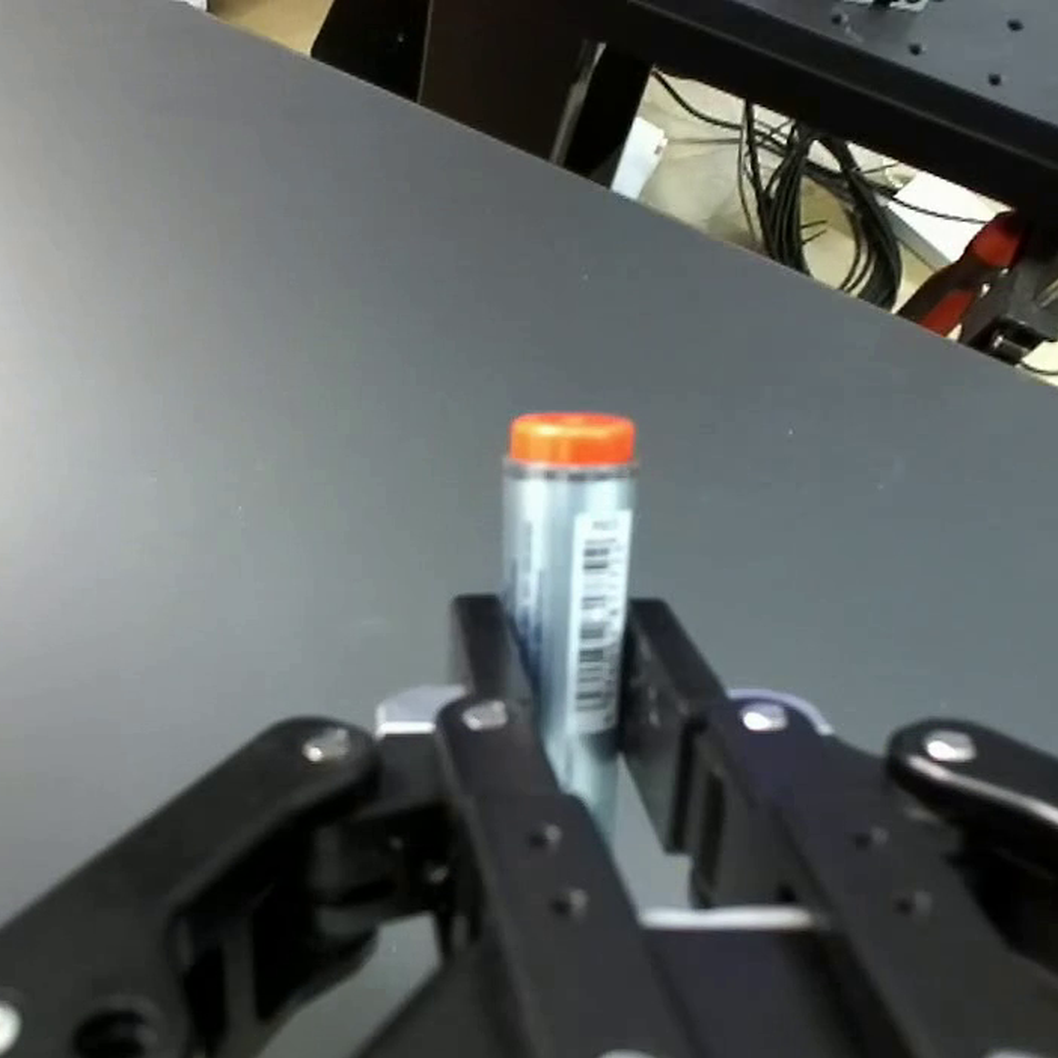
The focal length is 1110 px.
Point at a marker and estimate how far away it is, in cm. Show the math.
Pixel: (573, 579)
Endpoints: (509, 618), (624, 625)
Apparent span = sqrt((624 - 509)^2 + (625 - 618)^2) = 115 px
Actual span ≈ 1.6 cm
Depth = focal length * actual span / apparent span = 1110 * 1.6 / 115 = 15.4 cm
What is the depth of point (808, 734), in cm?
12.6
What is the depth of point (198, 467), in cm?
34.6
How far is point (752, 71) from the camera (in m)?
0.42
